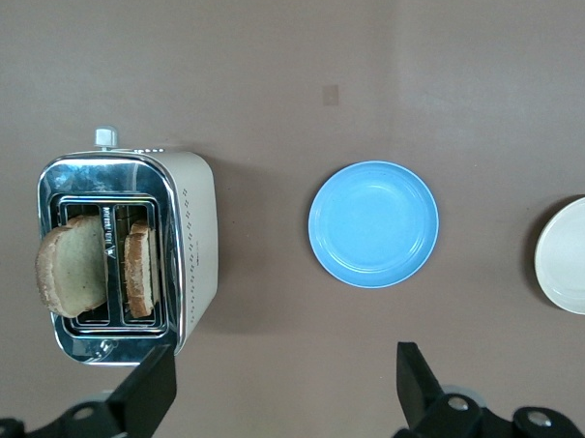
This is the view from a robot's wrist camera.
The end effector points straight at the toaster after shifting 6.0in to the left and 2.6in up.
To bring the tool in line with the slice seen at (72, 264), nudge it left.
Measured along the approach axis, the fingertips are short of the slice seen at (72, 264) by 8.8in.
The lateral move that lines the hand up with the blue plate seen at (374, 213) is 4.2in to the right.
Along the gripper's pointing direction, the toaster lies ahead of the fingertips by 9.4in.
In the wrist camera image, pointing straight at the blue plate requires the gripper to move up.
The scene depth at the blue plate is 23.0in.
